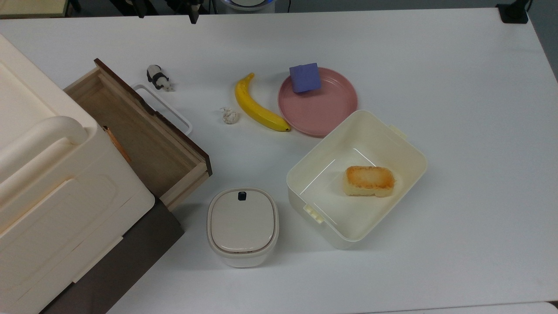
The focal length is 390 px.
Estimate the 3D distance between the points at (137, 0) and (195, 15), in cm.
9.9
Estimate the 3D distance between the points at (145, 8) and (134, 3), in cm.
3.4
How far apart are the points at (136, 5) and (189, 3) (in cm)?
10.0
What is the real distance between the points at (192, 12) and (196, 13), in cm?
0.6
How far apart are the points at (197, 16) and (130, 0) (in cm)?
10.9
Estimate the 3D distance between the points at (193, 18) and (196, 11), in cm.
1.4
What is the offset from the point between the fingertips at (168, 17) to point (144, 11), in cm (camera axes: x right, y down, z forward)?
-4.1, -1.0, 0.2
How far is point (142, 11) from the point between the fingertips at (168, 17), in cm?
4.3
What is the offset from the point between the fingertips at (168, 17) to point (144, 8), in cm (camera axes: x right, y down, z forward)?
-4.1, -1.5, 0.3
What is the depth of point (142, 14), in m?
0.645
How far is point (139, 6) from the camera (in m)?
0.631
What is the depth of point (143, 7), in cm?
64.3
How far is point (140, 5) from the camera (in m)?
0.634
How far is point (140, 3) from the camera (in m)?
0.634
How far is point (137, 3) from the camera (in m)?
0.625
